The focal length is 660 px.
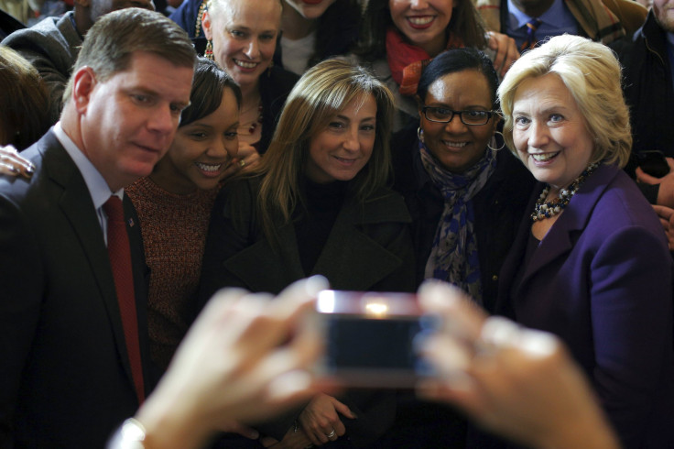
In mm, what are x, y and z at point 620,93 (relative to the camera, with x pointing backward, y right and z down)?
(-2336, 1010, -468)

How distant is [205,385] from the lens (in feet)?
2.46

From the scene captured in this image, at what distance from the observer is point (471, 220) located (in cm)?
288

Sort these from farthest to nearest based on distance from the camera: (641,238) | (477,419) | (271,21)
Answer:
(271,21) → (641,238) → (477,419)

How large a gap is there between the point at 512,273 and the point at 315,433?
3.21 feet

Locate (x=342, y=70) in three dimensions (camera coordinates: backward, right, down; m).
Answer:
(-2.79, 0.03, -0.66)

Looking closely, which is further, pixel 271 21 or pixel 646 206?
pixel 271 21

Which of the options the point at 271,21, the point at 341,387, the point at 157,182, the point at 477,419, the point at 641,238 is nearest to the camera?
the point at 477,419

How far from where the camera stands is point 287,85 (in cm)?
321

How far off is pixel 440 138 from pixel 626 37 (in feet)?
4.48

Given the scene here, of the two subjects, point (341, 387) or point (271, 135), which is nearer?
point (341, 387)

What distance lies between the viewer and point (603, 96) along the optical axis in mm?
2283

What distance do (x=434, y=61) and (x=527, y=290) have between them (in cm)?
116

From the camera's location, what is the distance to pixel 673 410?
85.3 inches

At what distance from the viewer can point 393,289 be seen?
2686 millimetres

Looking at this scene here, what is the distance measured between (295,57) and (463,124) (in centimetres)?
111

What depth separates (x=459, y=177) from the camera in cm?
286

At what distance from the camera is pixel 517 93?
2426 mm

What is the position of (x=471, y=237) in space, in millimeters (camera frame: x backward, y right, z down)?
(-2867, 587, 58)

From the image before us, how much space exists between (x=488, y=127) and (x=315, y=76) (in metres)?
0.79

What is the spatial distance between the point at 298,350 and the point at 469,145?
225cm

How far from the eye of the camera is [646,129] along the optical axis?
10.5ft

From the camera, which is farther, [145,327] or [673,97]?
[673,97]
